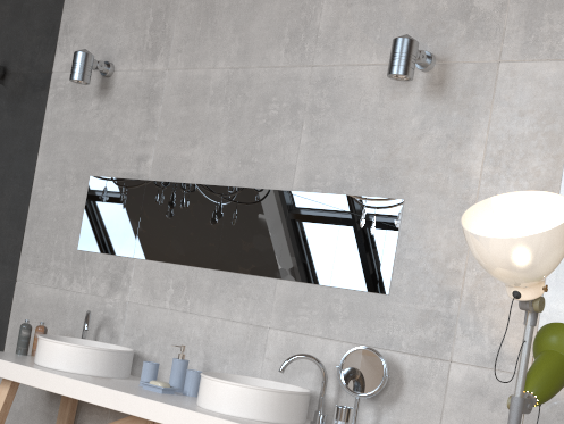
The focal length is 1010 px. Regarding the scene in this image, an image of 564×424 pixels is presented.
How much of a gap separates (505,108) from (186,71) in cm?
167

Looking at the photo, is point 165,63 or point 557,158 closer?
point 557,158

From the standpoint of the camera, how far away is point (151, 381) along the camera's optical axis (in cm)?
415

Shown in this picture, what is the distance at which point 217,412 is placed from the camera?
373 centimetres

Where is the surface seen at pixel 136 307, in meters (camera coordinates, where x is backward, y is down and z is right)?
(-4.74, 0.45, -0.69)

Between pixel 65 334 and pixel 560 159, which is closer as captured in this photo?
pixel 560 159

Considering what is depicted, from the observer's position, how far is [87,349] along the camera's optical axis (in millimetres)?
4320

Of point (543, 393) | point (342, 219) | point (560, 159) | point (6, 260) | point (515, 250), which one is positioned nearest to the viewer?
point (515, 250)

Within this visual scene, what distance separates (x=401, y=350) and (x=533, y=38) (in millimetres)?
1254

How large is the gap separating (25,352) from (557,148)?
8.66 ft

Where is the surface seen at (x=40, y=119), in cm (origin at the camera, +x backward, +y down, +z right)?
(-537, -49, -129)

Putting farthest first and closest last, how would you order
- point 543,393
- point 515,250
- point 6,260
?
point 6,260, point 543,393, point 515,250

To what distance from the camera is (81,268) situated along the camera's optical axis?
5017 millimetres

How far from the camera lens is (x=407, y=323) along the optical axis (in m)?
3.85

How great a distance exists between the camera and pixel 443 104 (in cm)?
393

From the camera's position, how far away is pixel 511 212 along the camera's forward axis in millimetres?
2534

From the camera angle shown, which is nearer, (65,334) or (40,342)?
(40,342)

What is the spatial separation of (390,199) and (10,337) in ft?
7.76

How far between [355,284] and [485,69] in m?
0.96

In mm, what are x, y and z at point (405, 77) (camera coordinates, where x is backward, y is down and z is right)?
(-3888, -507, 470)

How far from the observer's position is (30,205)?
5.34 metres

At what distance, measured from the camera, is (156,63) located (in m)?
4.94

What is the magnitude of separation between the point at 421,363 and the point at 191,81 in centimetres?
181
